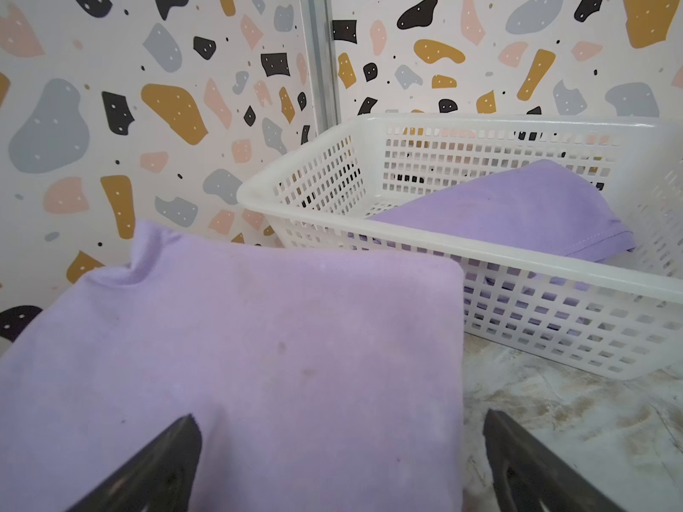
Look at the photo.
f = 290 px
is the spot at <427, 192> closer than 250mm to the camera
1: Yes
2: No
2: No
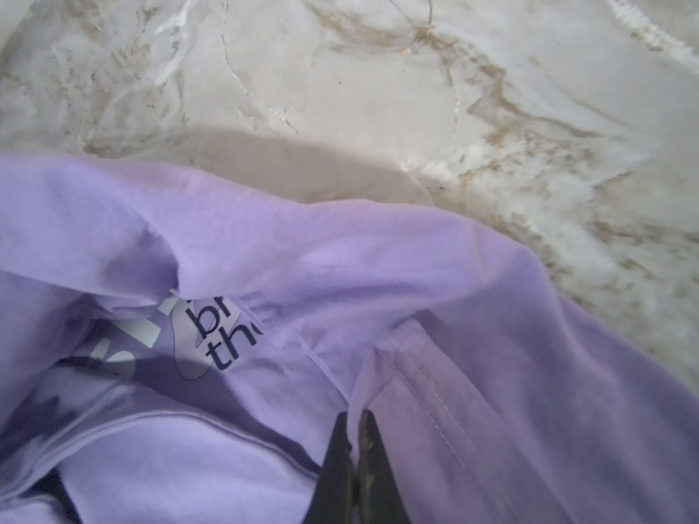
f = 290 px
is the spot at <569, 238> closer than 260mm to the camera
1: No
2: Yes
2: Yes
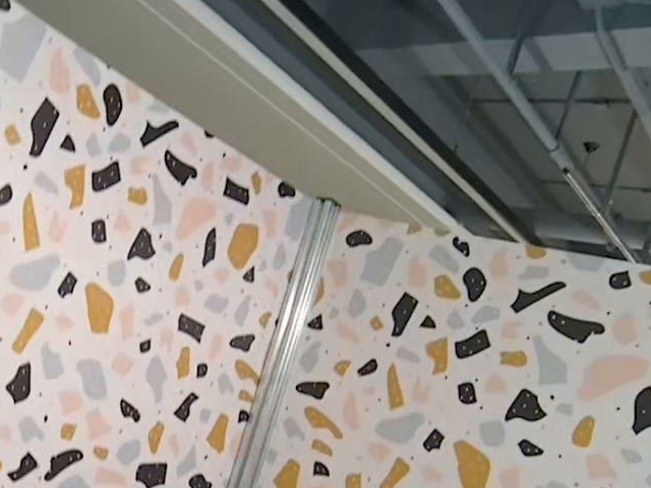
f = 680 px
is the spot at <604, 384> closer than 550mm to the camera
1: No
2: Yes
1: No
